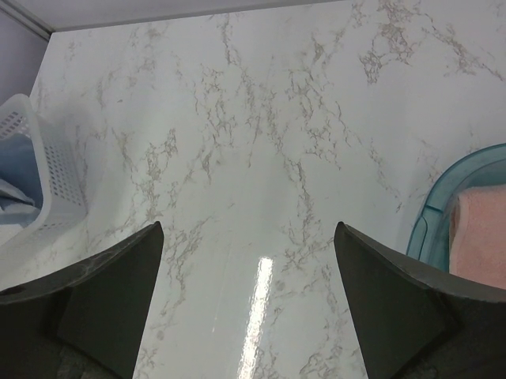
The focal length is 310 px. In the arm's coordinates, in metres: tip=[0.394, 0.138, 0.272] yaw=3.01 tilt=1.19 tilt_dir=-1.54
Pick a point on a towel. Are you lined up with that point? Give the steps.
Towel: at (478, 213)
Going straight down, the gripper lands at: (326, 262)
Error right in the picture ≈ 0.148 m
Error up in the picture ≈ 0.035 m
Picture right, in the arm's axes = (cos(yaw), sin(yaw)) = (cos(3.01), sin(3.01)) = (-0.991, 0.131)
Picture up, in the arm's axes = (-sin(yaw), cos(yaw)) = (-0.131, -0.991)
Move = error right × picture right + error up × picture up = 0.148 × (-0.991, 0.131) + 0.035 × (-0.131, -0.991) = (-0.151, -0.015) m
New position = tip + move = (0.394, 0.138) + (-0.151, -0.015) = (0.243, 0.123) m
Distance to move = √((-0.151)² + (-0.015)²) = 0.152 m
Lined up (within 0.02 m)? 0.152 ≥ 0.02, so no
